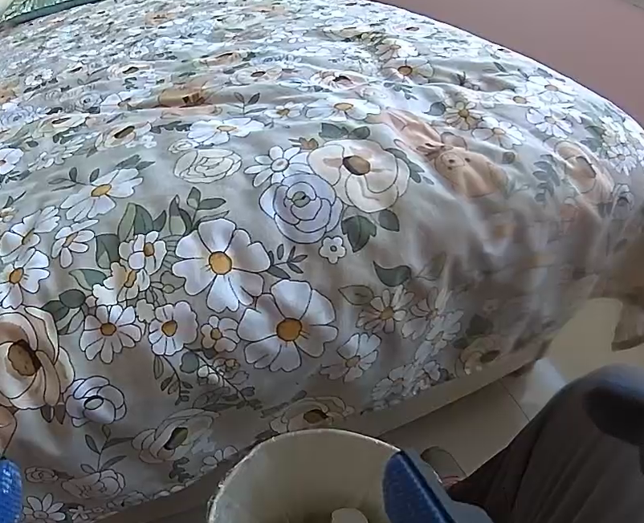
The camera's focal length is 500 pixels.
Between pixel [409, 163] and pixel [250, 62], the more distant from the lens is pixel [250, 62].
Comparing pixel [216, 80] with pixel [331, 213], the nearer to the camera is pixel [331, 213].
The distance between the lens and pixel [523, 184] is 47.0 centimetres.
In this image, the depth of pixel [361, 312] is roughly 42.5 centimetres.
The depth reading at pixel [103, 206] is 41.1 centimetres.
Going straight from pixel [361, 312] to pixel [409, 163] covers 14.8 centimetres.
